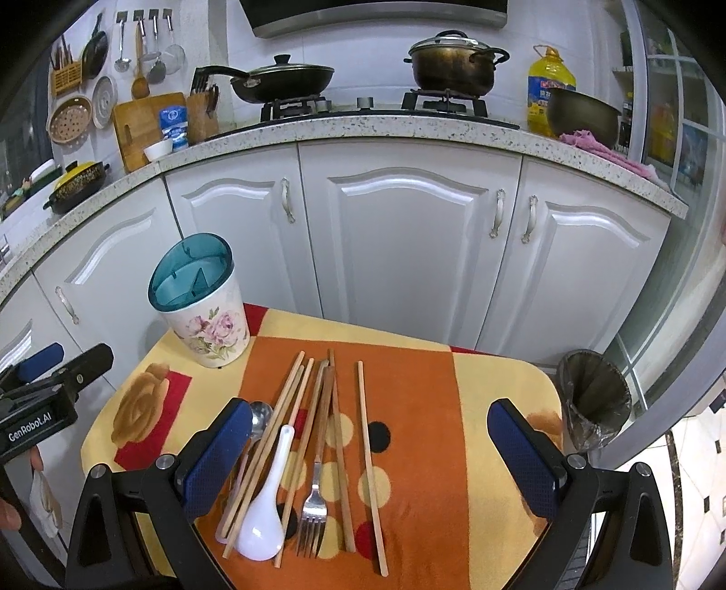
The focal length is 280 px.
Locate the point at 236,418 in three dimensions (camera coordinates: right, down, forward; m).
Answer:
(-0.050, 0.037, 0.095)

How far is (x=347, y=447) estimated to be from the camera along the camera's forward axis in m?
0.26

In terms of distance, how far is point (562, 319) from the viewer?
0.60 metres

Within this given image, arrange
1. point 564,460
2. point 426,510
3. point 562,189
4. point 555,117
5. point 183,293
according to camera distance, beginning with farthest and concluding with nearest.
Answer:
point 555,117, point 562,189, point 183,293, point 426,510, point 564,460

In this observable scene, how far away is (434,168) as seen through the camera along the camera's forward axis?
45.8cm

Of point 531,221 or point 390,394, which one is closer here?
point 390,394

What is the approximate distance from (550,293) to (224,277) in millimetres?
668

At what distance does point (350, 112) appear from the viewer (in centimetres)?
45.4

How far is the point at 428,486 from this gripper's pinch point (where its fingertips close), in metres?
0.16

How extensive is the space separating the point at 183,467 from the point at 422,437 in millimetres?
238

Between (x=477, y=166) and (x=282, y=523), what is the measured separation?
595 mm

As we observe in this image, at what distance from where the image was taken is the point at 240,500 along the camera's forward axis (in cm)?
20.3

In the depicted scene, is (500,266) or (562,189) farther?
(500,266)

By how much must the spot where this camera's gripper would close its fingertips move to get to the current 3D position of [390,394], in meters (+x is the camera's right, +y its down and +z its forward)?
(0.027, 0.043, 0.171)

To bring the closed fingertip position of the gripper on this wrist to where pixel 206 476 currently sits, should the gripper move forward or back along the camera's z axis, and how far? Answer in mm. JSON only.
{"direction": "back", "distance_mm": 62}

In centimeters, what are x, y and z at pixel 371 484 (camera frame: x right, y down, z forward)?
(0.5, 14.8, 22.4)

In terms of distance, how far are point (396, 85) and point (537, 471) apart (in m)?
1.12

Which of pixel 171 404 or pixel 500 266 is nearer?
pixel 171 404

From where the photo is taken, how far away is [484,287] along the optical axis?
61.0 centimetres

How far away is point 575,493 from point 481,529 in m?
0.20

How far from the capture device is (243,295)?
0.83 meters

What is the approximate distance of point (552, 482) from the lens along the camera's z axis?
0.06 metres

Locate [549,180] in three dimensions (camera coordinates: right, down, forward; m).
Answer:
(0.353, -0.272, 0.401)

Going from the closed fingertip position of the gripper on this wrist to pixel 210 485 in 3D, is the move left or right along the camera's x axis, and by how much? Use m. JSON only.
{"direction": "left", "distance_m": 0.051}

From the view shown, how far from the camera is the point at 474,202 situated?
48.3cm

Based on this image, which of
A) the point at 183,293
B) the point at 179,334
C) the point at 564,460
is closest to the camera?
the point at 564,460

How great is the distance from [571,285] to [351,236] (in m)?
0.54
